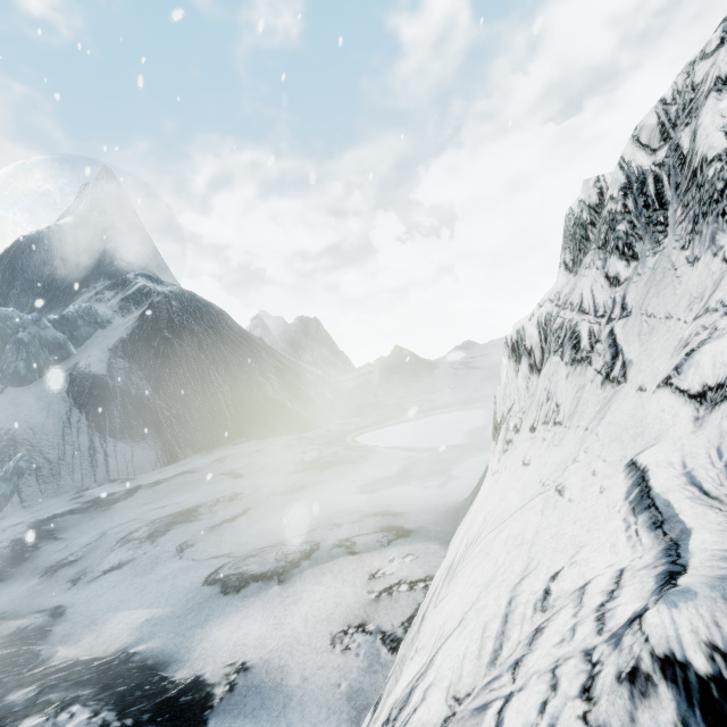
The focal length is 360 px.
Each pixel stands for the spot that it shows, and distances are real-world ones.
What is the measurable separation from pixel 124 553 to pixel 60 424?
13.0 metres

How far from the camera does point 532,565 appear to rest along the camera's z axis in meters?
1.58

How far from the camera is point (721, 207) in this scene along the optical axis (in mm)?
2082

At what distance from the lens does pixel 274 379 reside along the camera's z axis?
2230 cm

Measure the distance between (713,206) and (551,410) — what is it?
4.97 ft

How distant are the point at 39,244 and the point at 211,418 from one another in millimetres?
33012

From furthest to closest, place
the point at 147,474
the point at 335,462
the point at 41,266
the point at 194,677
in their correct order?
the point at 41,266 → the point at 147,474 → the point at 335,462 → the point at 194,677

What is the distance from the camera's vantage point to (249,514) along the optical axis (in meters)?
7.38

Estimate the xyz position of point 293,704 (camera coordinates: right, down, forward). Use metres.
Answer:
(-0.48, 2.36, 2.51)

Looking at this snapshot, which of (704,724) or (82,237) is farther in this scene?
(82,237)

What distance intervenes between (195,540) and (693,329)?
24.0 ft

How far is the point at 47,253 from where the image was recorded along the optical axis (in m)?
35.4

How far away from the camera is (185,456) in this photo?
16469mm

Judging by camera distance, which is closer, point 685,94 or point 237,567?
point 685,94

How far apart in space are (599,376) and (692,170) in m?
1.46

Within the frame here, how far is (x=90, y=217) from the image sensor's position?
126 feet

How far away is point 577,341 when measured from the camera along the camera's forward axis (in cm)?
262

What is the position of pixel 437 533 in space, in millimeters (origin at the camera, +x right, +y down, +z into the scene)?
(922, 2104, 4504)

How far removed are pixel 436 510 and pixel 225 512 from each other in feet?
15.0

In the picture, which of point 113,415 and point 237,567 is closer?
point 237,567

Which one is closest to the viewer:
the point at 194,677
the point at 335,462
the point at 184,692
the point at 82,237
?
the point at 184,692

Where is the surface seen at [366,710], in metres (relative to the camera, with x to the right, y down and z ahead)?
(0.02, 2.22, 2.33)

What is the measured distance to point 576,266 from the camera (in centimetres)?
317
